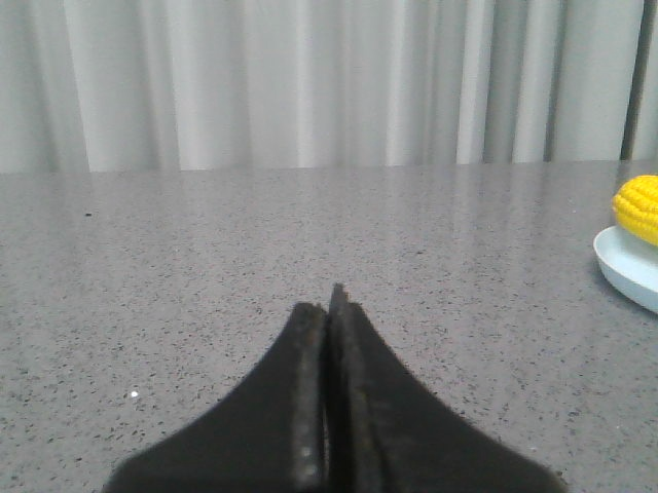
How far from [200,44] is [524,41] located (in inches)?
17.87

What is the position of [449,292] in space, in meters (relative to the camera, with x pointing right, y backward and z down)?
(0.086, -0.364, 0.049)

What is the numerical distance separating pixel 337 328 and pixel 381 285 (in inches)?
10.70

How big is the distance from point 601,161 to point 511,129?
0.140m

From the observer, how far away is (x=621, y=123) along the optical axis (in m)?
0.747

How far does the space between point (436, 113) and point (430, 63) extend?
72 mm

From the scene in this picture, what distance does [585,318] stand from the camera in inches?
12.76

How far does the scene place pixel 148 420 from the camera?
0.800 feet

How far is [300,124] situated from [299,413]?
68.4 centimetres

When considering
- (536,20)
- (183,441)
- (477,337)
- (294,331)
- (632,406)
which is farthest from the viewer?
(536,20)

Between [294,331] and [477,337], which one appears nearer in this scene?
[294,331]

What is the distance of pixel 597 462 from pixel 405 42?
595 millimetres

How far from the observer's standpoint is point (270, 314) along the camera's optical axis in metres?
0.336

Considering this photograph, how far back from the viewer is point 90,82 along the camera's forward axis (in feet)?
2.297

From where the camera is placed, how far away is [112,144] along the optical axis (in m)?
0.738

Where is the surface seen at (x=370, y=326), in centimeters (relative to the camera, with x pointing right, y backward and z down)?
(0.9, -10.7, 2.2)

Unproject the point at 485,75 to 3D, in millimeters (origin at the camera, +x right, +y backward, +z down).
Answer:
(222, -722, -211)

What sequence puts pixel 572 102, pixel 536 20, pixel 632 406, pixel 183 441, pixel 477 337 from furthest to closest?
pixel 572 102 > pixel 536 20 > pixel 477 337 > pixel 632 406 > pixel 183 441

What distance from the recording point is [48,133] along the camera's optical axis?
2.447 feet

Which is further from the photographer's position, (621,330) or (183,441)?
(621,330)

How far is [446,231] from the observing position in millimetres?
484

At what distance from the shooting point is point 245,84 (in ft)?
2.386

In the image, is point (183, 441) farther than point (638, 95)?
No
